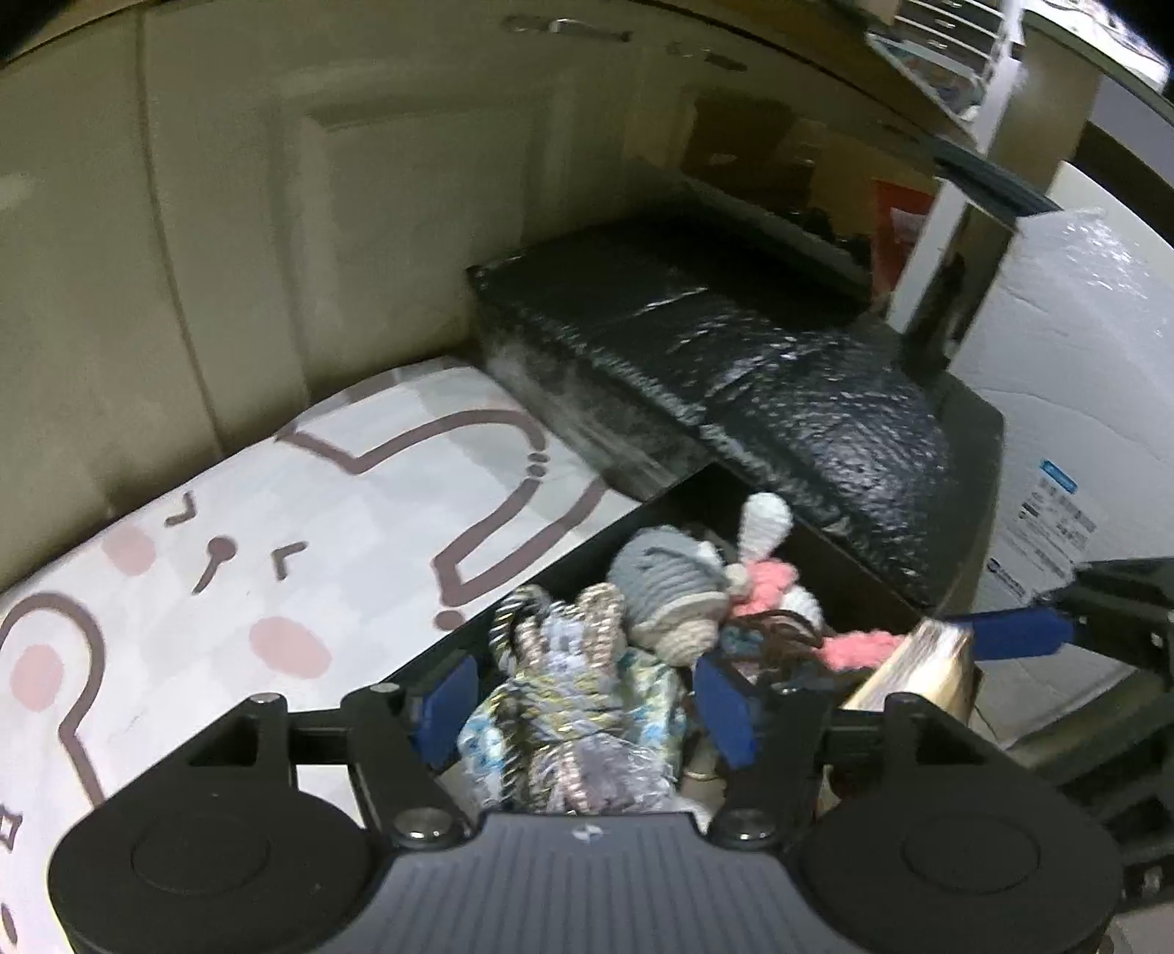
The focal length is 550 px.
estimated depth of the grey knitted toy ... 22.2 centimeters.
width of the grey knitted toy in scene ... 5.2 centimeters.
